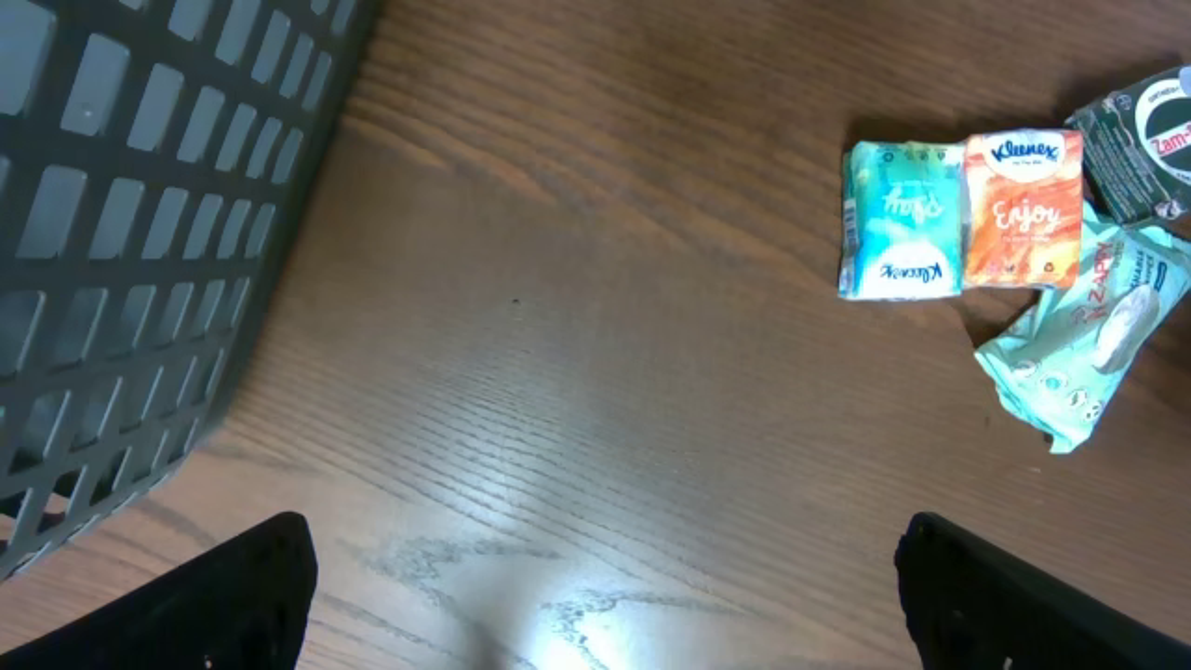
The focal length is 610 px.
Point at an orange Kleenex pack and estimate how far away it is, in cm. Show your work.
Location: (1024, 164)
Edge pixels: (1023, 131), (1023, 285)
Apparent size = 285 - 131 = 154 px
True size ≈ 7.3 cm
Distance from the camera = focal length × true size / apparent size = 610 × 7.3 / 154 = 28.9 cm
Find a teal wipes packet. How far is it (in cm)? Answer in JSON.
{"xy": [1056, 363], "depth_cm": 28.3}
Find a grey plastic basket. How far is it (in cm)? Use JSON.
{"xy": [172, 95], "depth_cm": 18.3}
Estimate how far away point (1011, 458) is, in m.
0.324
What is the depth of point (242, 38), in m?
0.204
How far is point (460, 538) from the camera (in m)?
0.339
